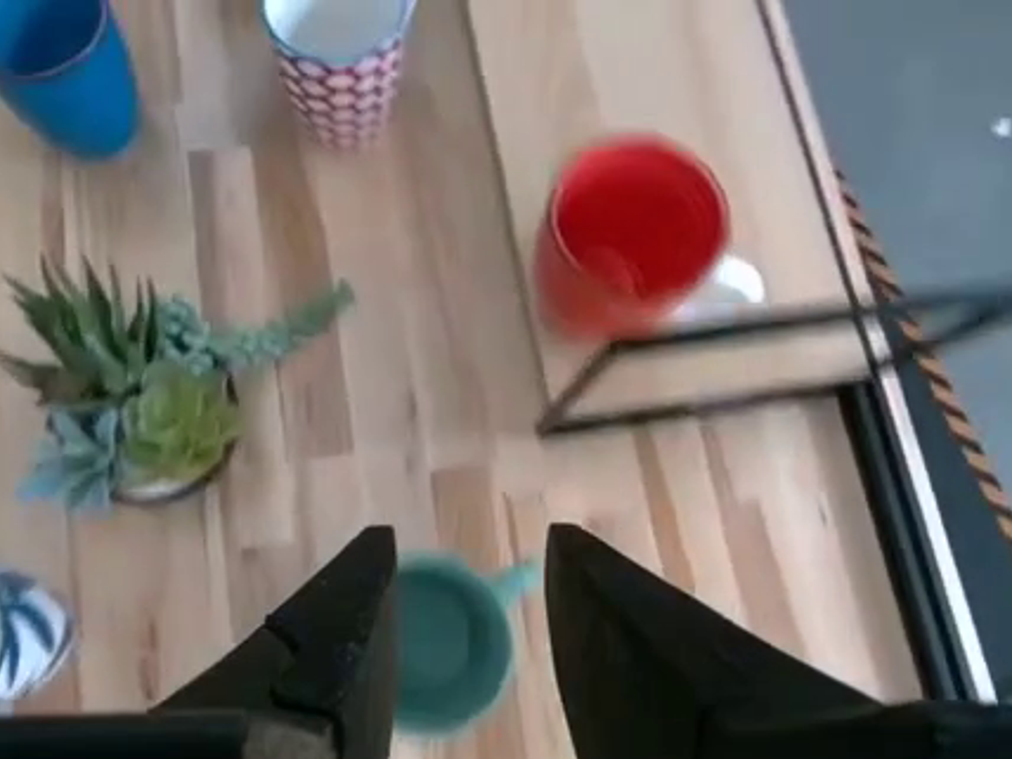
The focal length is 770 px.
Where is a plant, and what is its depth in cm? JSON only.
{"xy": [180, 422], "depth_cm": 41.0}
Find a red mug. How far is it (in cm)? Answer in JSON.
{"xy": [637, 270], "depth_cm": 43.0}
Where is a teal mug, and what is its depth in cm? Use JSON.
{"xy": [452, 623], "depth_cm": 45.3}
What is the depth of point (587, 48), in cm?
51.0
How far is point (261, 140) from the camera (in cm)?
54.0
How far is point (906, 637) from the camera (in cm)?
46.5
